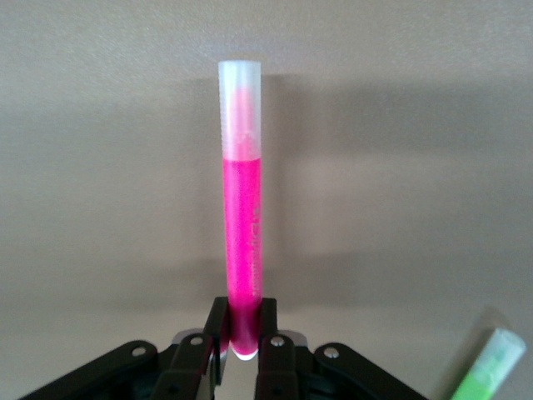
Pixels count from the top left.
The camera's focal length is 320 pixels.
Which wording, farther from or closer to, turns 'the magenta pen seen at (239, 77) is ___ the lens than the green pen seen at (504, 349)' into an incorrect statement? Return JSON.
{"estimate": "farther from"}
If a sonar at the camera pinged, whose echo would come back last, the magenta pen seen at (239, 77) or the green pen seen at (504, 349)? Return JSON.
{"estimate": "the green pen"}
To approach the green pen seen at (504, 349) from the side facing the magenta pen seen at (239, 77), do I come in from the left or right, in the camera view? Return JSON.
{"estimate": "left"}
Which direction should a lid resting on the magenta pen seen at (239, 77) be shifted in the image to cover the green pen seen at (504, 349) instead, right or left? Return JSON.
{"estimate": "right"}
